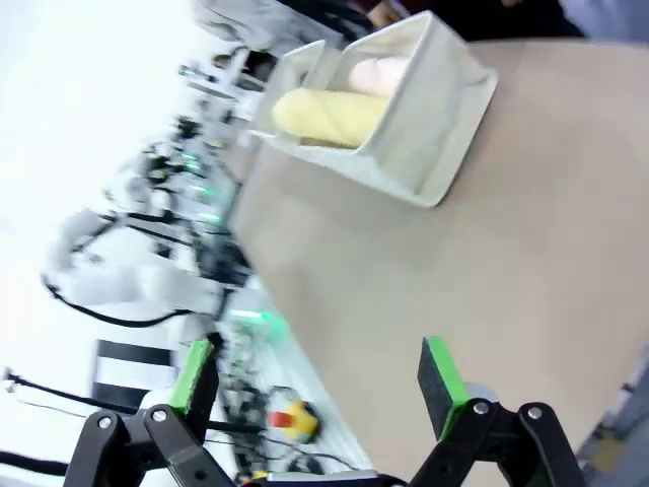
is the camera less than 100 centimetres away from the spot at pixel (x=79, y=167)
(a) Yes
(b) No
b

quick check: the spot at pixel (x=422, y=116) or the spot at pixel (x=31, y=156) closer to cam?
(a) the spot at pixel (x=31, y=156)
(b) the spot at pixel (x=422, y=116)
b

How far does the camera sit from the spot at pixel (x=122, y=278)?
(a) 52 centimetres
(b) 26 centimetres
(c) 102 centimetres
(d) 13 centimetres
c

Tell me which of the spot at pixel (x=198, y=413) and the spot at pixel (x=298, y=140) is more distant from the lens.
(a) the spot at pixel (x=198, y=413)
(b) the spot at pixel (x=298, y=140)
b

